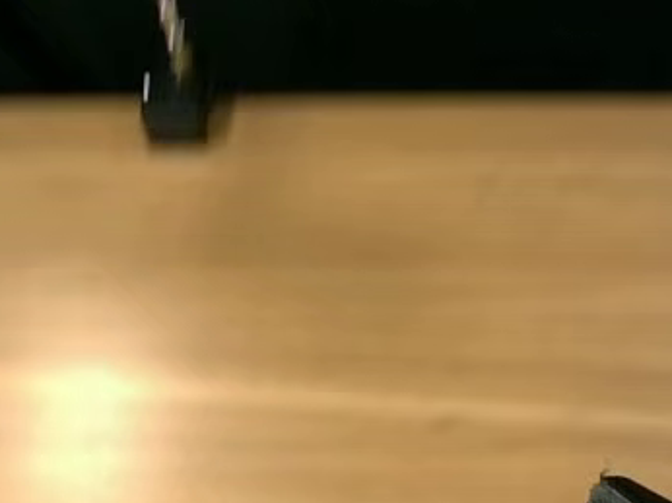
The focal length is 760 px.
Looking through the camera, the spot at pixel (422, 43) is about 75.6 cm away.
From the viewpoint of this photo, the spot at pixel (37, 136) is 56.3 cm away.
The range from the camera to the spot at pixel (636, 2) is 71.8 cm.
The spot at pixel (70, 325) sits 46.3 cm from the camera.
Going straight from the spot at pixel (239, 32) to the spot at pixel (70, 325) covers 39.3 cm.
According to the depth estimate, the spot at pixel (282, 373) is 44.1 cm from the camera.
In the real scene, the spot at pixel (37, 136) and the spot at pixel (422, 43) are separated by 38.6 cm, point to point.
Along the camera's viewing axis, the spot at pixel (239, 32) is 74.2 cm out.
